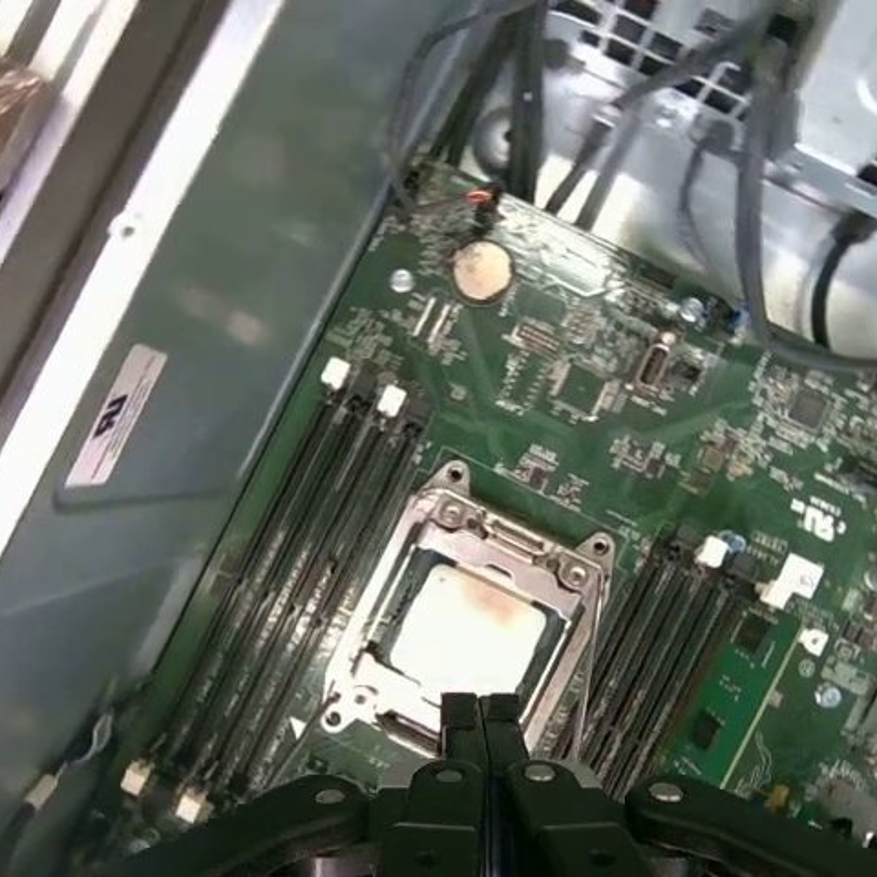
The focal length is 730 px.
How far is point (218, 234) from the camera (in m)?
0.146
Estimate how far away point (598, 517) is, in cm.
24.9
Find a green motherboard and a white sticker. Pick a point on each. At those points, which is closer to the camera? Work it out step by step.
Green motherboard: at (793, 552), depth: about 24.9 cm
White sticker: at (126, 397), depth: about 14.2 cm
Comparison: 14.2 < 24.9
Closer to the camera: white sticker
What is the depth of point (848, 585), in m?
0.248
